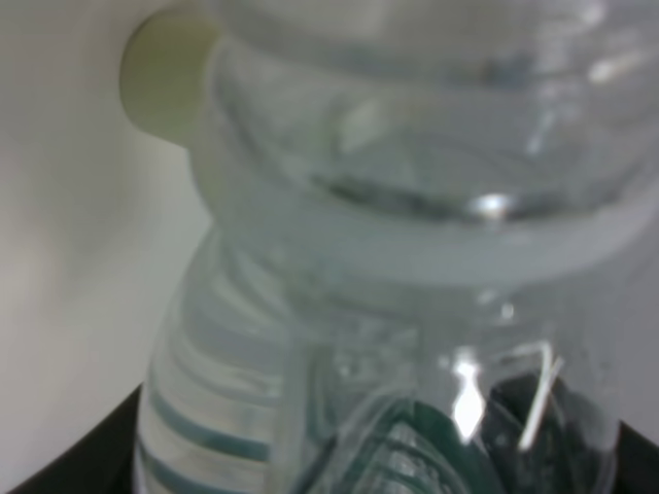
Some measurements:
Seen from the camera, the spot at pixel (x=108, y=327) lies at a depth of 0.29 m.
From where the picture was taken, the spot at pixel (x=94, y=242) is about 0.27 m away.
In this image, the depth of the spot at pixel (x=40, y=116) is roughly 0.22 m.
